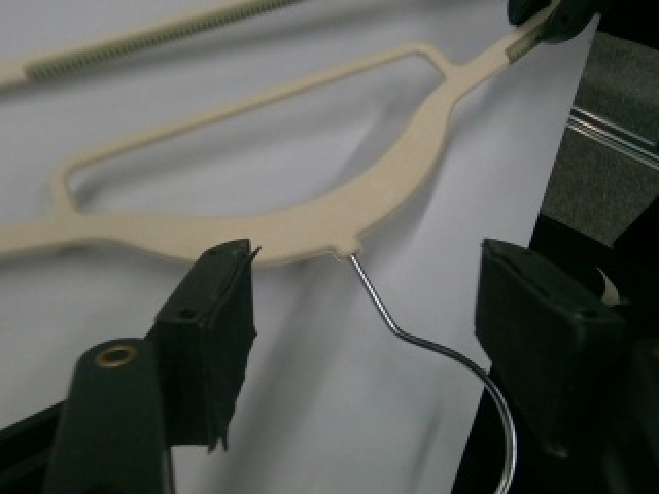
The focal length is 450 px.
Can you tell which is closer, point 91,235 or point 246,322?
point 246,322

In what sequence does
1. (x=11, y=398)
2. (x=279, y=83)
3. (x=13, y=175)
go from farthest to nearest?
(x=279, y=83), (x=13, y=175), (x=11, y=398)

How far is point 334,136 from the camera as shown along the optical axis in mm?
189

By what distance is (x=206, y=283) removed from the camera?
0.262 feet

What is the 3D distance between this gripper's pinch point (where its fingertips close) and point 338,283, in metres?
0.044

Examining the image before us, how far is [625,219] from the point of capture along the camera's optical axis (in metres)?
0.993

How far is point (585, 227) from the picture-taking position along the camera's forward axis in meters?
0.970

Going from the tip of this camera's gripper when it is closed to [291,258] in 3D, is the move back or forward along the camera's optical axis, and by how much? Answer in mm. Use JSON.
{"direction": "forward", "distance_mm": 33}

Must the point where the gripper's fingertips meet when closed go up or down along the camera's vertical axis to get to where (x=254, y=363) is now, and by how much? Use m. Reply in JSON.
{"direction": "down", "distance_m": 0.029}

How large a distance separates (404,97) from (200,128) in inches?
3.63

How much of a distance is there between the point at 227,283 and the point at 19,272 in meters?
0.104

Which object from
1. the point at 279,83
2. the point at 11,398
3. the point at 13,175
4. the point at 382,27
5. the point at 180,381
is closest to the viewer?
the point at 180,381

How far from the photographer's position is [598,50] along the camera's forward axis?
122.4 cm

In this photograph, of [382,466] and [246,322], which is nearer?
[246,322]

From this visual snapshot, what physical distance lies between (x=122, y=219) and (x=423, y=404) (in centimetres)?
11.7

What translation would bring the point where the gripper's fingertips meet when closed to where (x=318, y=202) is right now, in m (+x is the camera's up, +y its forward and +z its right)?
(0.023, 0.043, -0.011)

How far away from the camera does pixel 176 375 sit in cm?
6.8

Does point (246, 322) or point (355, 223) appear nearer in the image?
point (246, 322)

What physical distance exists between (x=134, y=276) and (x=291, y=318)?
5.4cm

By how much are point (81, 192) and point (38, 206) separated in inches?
0.58

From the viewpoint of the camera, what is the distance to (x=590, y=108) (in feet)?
3.660

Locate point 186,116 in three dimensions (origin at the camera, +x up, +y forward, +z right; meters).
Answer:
(0.054, 0.183, -0.059)

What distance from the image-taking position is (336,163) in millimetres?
182

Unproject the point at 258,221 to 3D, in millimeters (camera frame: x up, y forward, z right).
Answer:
(9, 149, -24)

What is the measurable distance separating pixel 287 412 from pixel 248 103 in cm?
12.7

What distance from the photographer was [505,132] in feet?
0.667

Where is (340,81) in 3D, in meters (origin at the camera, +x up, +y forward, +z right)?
(0.076, 0.205, 0.005)
